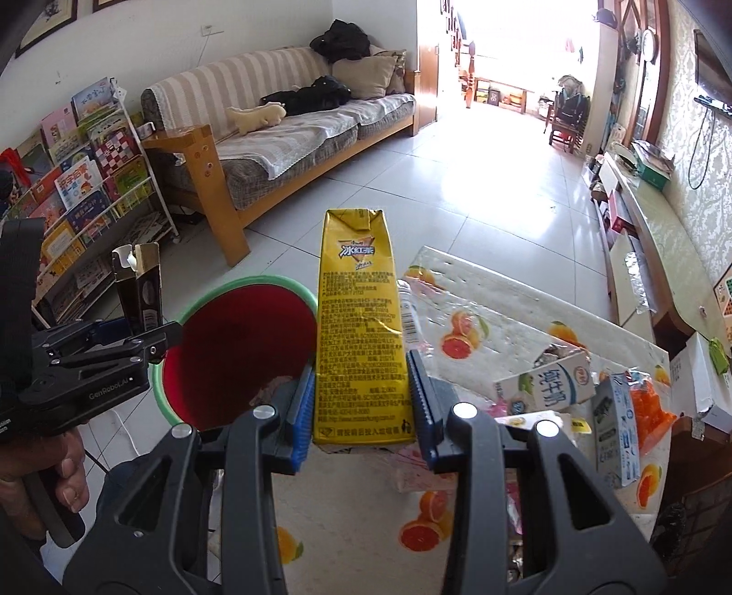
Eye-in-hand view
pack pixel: (141,289)
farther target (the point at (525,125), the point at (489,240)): The point at (525,125)
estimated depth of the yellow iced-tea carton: 0.11 m
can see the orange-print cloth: Yes
